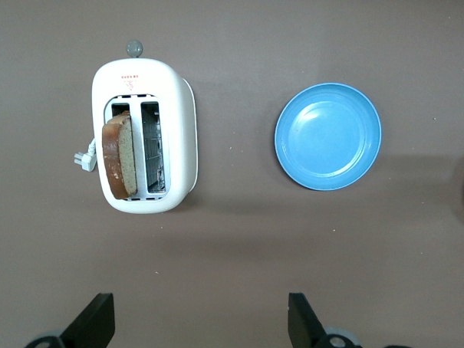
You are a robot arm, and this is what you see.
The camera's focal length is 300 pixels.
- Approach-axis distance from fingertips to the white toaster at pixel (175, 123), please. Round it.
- 0.27 m
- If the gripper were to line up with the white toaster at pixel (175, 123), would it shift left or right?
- left
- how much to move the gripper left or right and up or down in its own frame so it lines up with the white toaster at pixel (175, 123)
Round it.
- left 0.05 m / up 0.13 m
